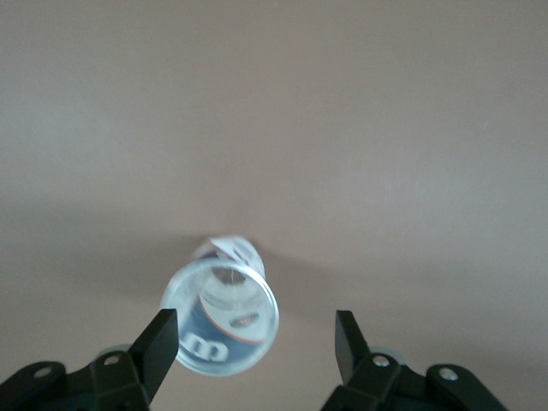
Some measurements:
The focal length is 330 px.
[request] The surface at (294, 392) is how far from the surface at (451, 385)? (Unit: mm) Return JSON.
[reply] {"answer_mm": 395}
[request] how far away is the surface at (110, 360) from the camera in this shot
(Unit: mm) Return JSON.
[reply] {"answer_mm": 109}
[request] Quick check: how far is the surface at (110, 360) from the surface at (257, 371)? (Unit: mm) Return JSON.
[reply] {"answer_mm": 366}
